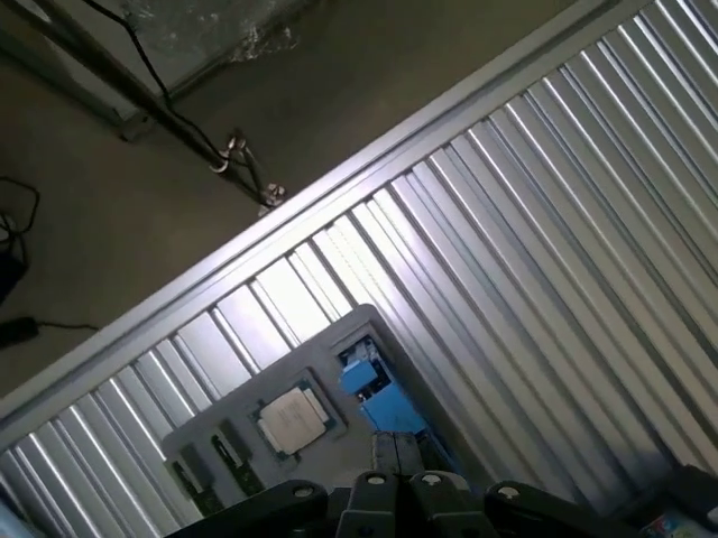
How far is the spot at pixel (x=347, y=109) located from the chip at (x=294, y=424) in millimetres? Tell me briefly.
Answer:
Somewhere around 1066 mm.
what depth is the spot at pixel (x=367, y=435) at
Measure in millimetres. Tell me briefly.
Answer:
It's 346 mm away.
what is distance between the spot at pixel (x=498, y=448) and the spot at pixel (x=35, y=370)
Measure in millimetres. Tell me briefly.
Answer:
Close to 1343 mm.
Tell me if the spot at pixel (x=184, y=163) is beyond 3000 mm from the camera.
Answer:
nope
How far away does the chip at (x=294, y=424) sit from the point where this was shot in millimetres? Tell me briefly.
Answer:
336 mm or so.
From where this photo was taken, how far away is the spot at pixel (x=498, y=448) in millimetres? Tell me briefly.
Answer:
The depth is 357 mm.
